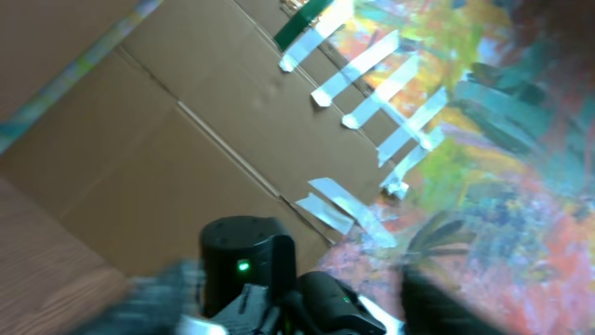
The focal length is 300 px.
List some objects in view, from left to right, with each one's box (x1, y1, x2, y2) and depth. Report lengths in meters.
- brown cardboard box: [0, 0, 392, 275], 0.837 m
- colorful painted sheet: [0, 0, 163, 154], 0.756 m
- brown cardboard box: [0, 0, 138, 120], 0.608 m
- green tape strip: [274, 0, 333, 51], 0.875 m
- white tape strip: [279, 0, 353, 73], 0.885 m
- white tape strip: [296, 193, 354, 234], 0.913 m
- white tape strip: [309, 178, 396, 248], 0.904 m
- white tape strip: [311, 31, 400, 107], 0.896 m
- colorful painted sheet: [320, 0, 595, 334], 1.009 m
- white tape strip: [342, 56, 419, 129], 0.927 m
- white tape strip: [377, 88, 448, 167], 0.957 m
- white tape strip: [380, 127, 444, 199], 0.940 m

